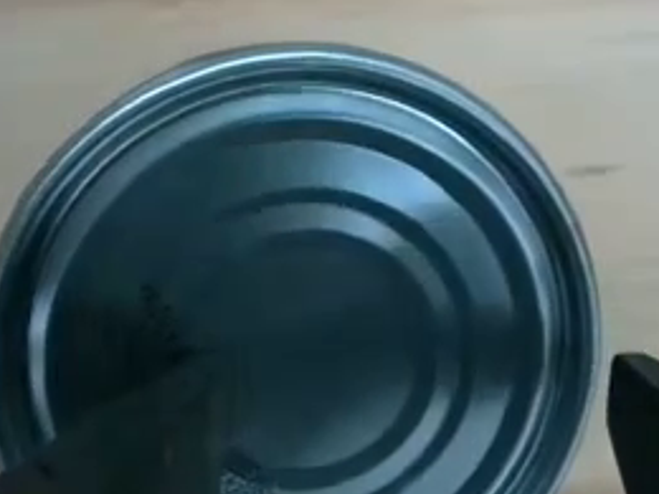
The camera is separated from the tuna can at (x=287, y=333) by 5 in.
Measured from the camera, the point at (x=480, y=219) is 5 in away.
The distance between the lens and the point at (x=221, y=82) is 5 in.
